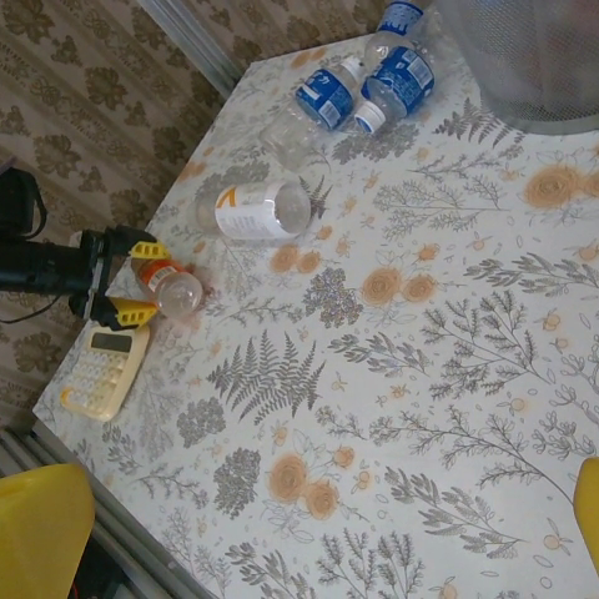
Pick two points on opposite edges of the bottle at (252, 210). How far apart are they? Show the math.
Actual span ≈ 6.2 cm
Edge pixels: (252, 184), (252, 238)
Span in the image = 238 − 184 = 54 px
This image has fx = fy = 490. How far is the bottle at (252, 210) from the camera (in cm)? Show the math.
Depth = focal length × actual span / span in the image = 490 × 6.2 / 54 = 56.3 cm
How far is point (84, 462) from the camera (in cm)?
59.5
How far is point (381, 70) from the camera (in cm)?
53.2
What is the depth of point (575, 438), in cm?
31.6
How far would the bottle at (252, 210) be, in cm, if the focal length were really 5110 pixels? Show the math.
Depth = focal length × actual span / span in the image = 5110 × 6.2 / 54 = 586.7 cm
